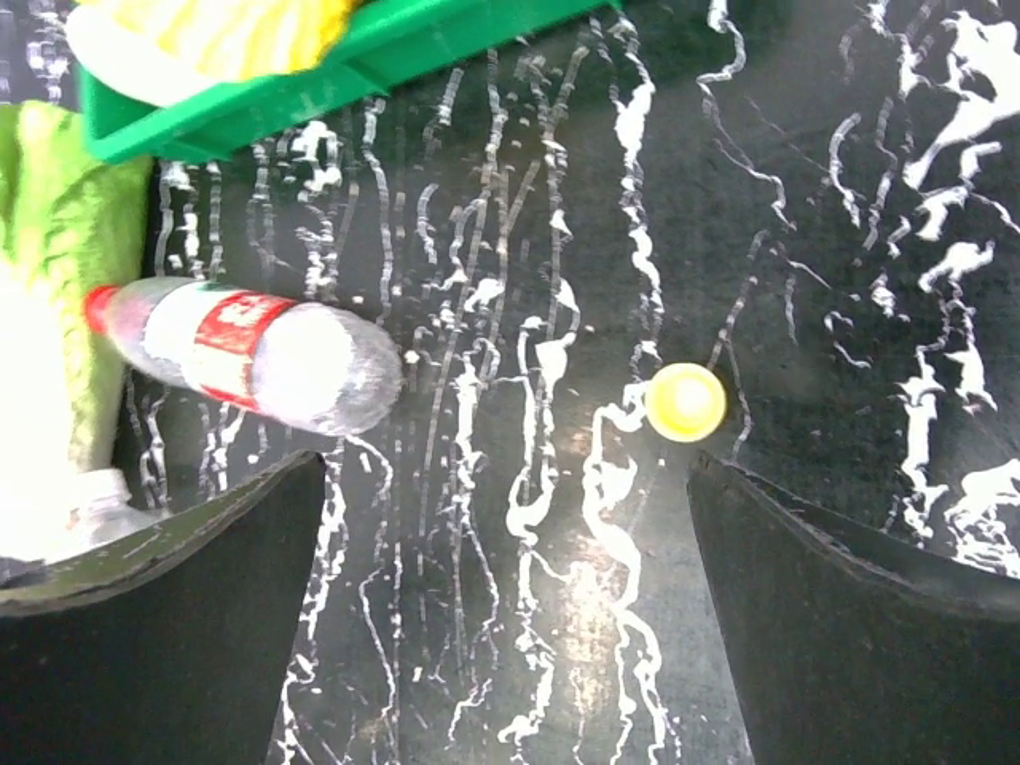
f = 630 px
[request] A time-of-flight sensor at the camera times light round trips. Which gives the longer round trip: the red cap at (x=98, y=298) or the yellow cap at (x=686, y=397)?
[reply] The red cap
[request] If a point cloud filter discards everything beyond a cutoff distance, which of the red cap at (x=98, y=298) or the yellow cap at (x=686, y=397) could survive while the other is cut?
[reply] The yellow cap
[request] Which object has less sideways clearance from the picture's left border, the red cap at (x=98, y=298) or the yellow cap at (x=686, y=397)?
[reply] The red cap
[request] Which direction, left or right, in the image should the red cap at (x=98, y=298) be carried to place it onto the bottle at (x=306, y=365)?
[reply] Right
[request] Which direction, as seen by the camera, would carry the bottle at (x=306, y=365) toward the yellow cap at (x=686, y=397) rather than away from it: right or left?
[reply] Right
